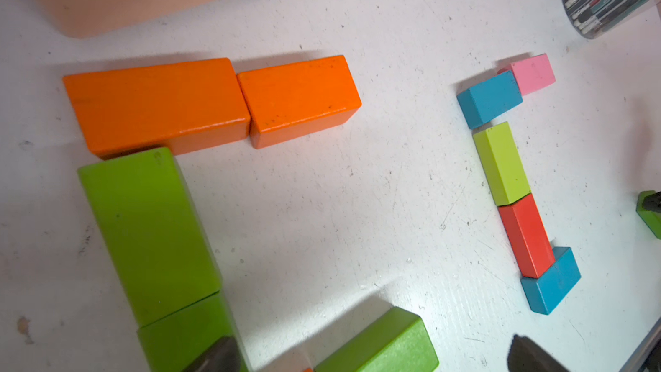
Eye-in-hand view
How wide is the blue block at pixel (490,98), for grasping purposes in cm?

2.8

